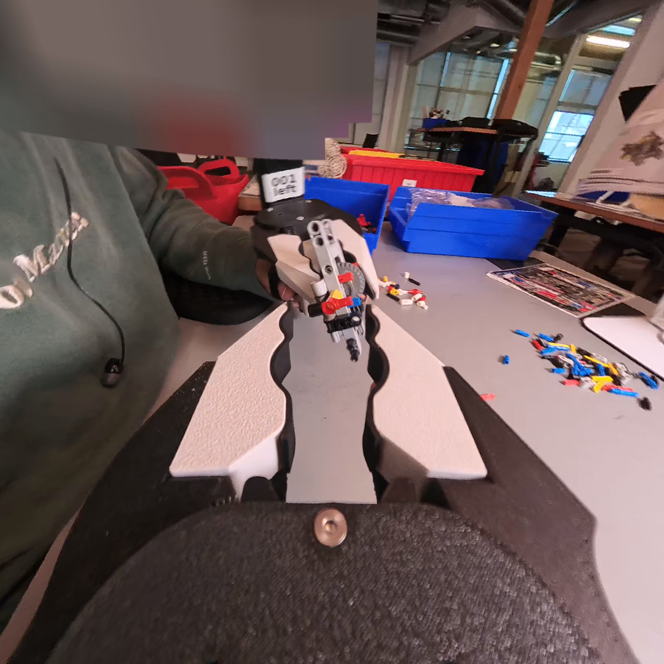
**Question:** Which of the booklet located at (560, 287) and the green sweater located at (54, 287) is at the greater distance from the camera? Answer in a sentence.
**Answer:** Of the booklet located at (560, 287) and the green sweater located at (54, 287), the more remote from the camera is the booklet.

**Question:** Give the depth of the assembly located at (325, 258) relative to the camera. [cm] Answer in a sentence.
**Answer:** The assembly located at (325, 258) is at a depth of 15.8 cm.

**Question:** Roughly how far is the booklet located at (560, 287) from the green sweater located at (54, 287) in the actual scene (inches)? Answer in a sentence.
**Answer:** The Euclidean distance from the booklet located at (560, 287) to the green sweater located at (54, 287) measures 26.9 in.

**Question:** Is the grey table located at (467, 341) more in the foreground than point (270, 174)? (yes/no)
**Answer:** No

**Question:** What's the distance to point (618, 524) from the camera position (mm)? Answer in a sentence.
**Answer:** The camera sees point (618, 524) at a depth of 184 mm.

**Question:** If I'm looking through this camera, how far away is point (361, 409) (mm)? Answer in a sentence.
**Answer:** The depth of point (361, 409) is 246 mm.

